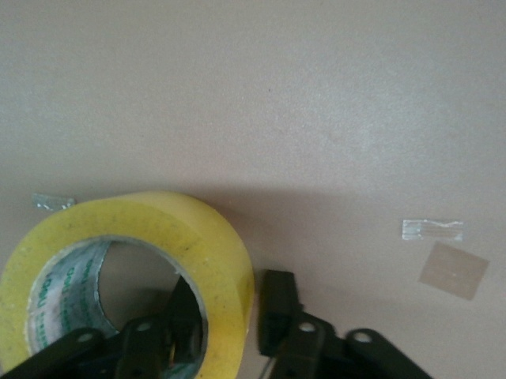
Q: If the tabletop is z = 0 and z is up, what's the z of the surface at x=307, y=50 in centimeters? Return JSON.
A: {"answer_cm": 0.0}
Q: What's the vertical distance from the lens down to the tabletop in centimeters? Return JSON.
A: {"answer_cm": 16.2}
